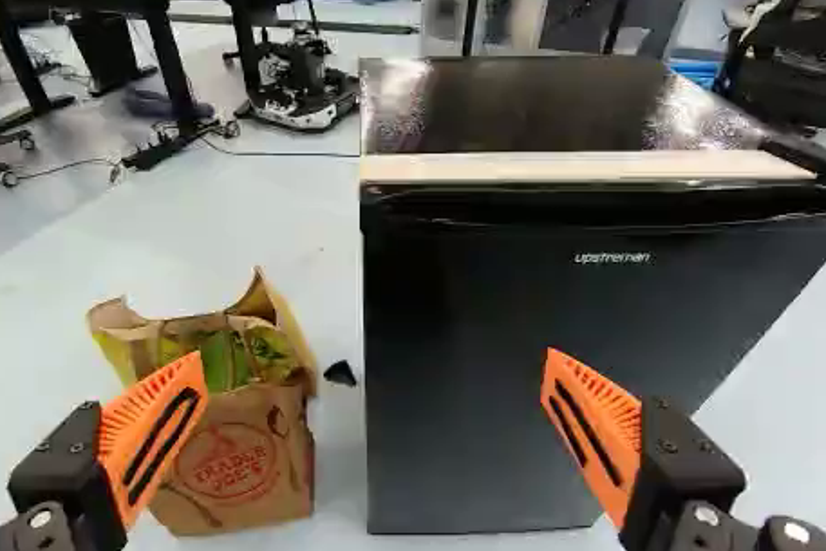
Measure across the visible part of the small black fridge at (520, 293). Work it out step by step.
Physical size ≈ 44.7 cm
Edges: (363, 297), (801, 288)
Size in the image = √((801 - 363)² + (297 - 288)²) = 438 px
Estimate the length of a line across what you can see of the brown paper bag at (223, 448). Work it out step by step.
Physical size ≈ 44.4 cm
Edges: (196, 316), (240, 528)
Size in the image = √((240 - 196)² + (528 - 316)²) = 217 px
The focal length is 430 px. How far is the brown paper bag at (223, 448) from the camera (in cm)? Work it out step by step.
Depth = focal length · physical size / size in the image = 430 · 44.4 / 217 = 88.0 cm
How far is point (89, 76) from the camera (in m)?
3.143
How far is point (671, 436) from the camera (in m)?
0.120
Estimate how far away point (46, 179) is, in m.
1.983
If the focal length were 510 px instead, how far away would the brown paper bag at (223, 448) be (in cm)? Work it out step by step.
Depth = focal length · physical size / size in the image = 510 · 44.4 / 217 = 104.4 cm
